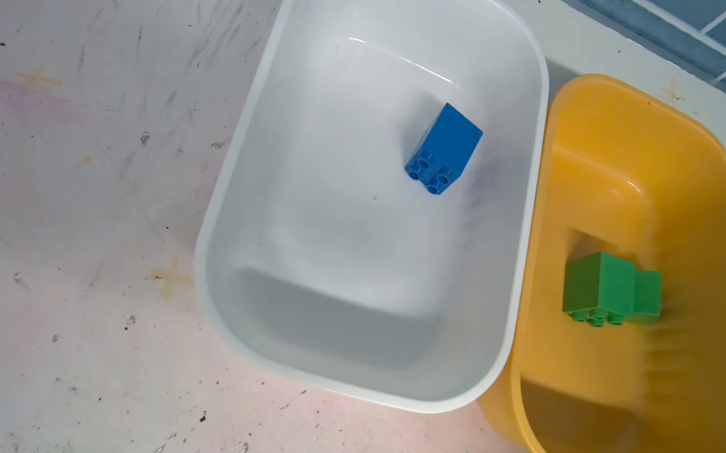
distance from the surface at x=13, y=381 to the white tub near x=321, y=277:
0.16 metres
lens-to-white tub near x=321, y=277 distance:
0.25 metres
the surface at x=265, y=102 camera distance:
0.22 metres
the surface at x=65, y=419 depth:
0.20 metres
distance camera to the surface at x=13, y=381:
0.20 metres
the surface at x=357, y=326 / the surface at x=135, y=68 distance:
0.20 metres
depth to the surface at x=135, y=68:
0.26 metres
the surface at x=719, y=429 depth estimate:
0.22 metres
